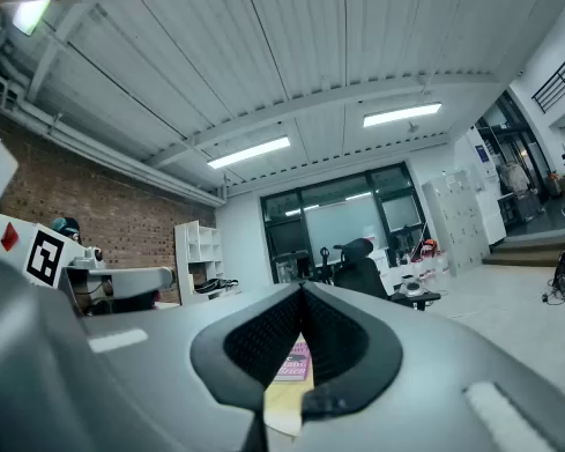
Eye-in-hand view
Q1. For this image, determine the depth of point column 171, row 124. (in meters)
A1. around 1.777 meters

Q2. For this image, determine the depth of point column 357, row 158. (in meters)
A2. around 3.181 meters

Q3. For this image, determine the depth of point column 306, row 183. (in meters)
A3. around 3.810 meters

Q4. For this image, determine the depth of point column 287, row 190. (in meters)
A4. around 4.006 meters

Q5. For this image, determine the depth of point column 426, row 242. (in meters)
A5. around 2.806 meters

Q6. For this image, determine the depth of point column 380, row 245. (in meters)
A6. around 3.308 meters

